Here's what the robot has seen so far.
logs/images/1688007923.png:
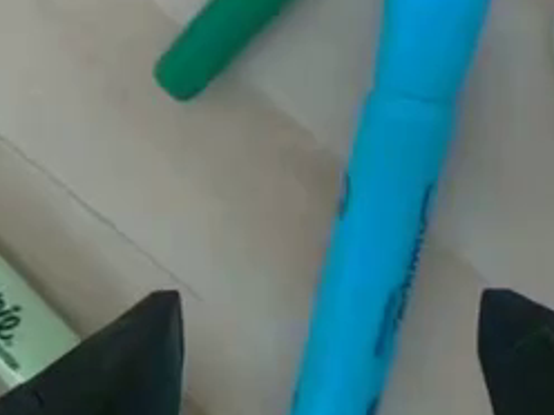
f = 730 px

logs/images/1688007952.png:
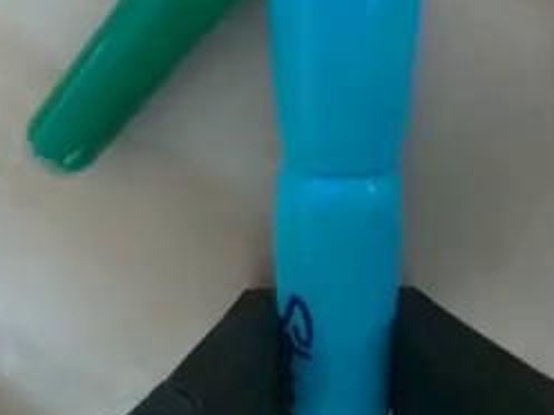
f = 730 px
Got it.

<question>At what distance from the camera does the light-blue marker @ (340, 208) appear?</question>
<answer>About 8.7 cm.</answer>
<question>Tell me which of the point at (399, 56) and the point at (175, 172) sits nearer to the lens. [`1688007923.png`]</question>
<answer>The point at (399, 56).</answer>
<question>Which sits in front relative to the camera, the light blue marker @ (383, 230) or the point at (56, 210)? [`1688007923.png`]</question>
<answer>The light blue marker @ (383, 230).</answer>
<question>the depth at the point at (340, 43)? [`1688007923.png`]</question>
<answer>About 13.6 cm.</answer>
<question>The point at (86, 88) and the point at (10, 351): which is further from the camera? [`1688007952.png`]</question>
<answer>The point at (10, 351).</answer>
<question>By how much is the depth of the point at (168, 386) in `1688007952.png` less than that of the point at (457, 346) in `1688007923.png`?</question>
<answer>7.7 cm.</answer>
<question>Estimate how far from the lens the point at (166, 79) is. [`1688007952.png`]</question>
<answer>About 9.5 cm.</answer>
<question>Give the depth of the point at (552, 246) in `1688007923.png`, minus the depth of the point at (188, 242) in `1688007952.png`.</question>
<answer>3.3 cm.</answer>
